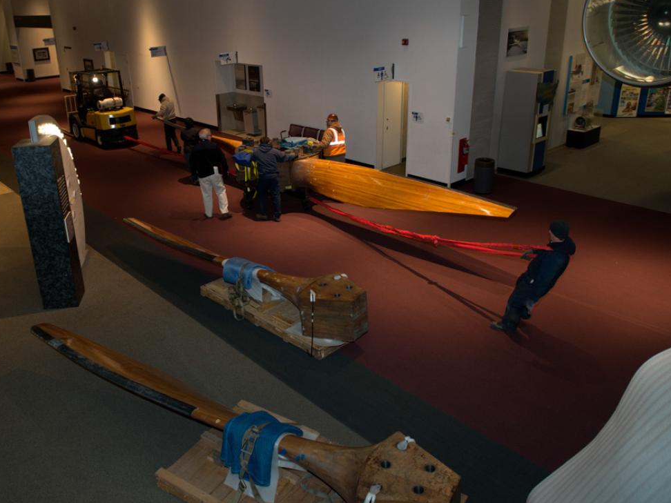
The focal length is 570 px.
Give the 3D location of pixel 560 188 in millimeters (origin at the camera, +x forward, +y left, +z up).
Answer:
(12092, -4798, 1356)

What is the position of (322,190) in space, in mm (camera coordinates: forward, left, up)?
(10655, 240, 1143)

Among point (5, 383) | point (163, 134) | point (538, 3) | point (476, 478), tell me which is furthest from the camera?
point (163, 134)

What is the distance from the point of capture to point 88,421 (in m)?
5.32

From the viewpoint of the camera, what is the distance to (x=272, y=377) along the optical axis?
5.96 m

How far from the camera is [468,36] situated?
10.9m

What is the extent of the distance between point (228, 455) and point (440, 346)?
3161mm

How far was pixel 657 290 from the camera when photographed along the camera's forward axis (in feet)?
25.5

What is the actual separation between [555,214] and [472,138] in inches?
102

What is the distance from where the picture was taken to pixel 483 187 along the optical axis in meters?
11.7

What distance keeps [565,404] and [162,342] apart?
4.44 metres

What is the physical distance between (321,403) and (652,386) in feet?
12.8

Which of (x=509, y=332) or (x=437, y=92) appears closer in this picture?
(x=509, y=332)

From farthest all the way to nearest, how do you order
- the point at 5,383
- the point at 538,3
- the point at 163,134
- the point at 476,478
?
the point at 163,134 → the point at 538,3 → the point at 5,383 → the point at 476,478

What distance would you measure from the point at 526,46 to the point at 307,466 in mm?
11687

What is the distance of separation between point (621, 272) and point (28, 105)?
73.1 feet

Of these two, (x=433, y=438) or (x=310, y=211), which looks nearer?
(x=433, y=438)

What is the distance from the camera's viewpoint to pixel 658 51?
3.67m

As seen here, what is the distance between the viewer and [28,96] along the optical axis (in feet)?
80.1

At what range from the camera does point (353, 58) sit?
12704 millimetres

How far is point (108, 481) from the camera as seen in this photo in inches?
182

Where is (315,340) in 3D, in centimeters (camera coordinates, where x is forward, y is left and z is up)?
(629, 23, -99)
